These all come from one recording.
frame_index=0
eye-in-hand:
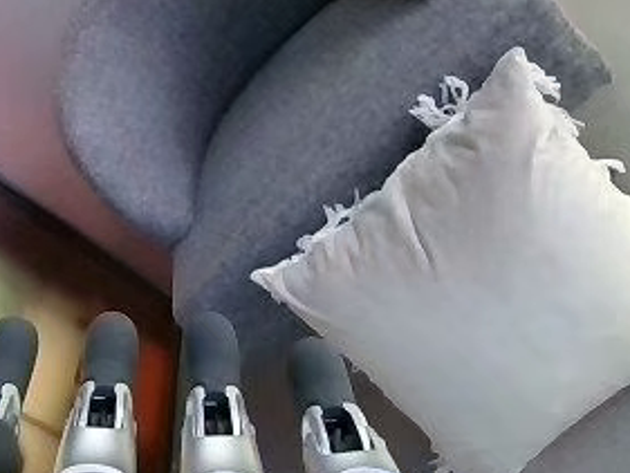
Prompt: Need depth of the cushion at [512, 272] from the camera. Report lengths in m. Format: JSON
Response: {"result_m": 0.85}

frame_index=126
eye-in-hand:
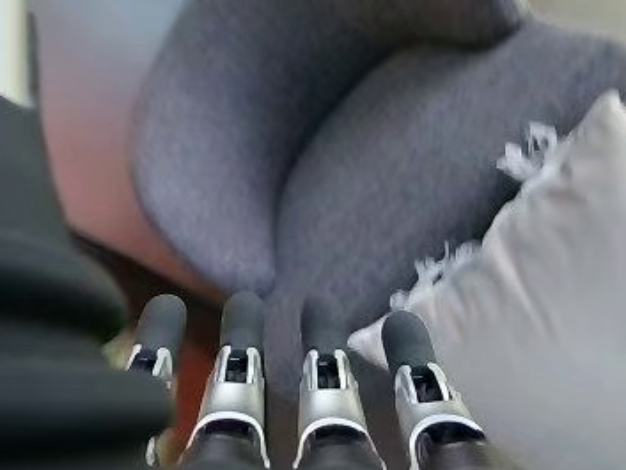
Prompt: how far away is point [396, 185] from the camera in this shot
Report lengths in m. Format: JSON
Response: {"result_m": 0.80}

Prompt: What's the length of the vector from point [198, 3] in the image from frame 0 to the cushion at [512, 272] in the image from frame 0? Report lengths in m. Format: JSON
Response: {"result_m": 0.85}

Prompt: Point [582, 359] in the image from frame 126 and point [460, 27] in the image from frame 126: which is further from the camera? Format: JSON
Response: {"result": "point [460, 27] in the image from frame 126"}

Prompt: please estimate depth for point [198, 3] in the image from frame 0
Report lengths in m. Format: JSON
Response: {"result_m": 1.37}

